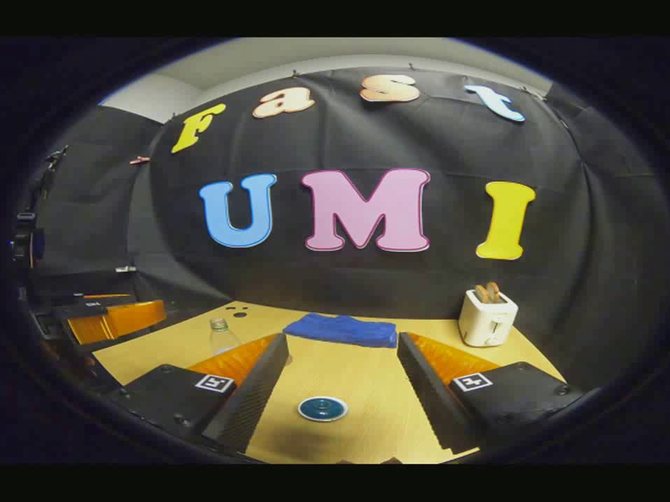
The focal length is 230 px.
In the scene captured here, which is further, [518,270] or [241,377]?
[518,270]

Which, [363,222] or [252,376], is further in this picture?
[363,222]

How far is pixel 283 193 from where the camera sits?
0.741m

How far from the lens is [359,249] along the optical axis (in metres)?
0.718

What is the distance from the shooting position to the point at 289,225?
29.42 inches

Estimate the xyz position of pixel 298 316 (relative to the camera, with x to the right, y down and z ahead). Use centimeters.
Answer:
(-14.0, 28.1, 80.0)

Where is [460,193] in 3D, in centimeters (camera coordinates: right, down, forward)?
(40.6, -21.7, 62.4)

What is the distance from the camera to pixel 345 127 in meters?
0.664

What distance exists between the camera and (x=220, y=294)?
0.874 metres

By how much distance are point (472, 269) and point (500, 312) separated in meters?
0.223

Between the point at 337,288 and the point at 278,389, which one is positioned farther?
the point at 337,288

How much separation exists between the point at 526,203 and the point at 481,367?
2.648 feet

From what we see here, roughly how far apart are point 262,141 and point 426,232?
0.708 m

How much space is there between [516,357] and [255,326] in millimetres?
870

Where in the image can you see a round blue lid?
[322, 408]

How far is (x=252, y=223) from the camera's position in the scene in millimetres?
748

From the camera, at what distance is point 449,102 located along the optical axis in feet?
1.820

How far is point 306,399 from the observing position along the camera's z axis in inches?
14.30
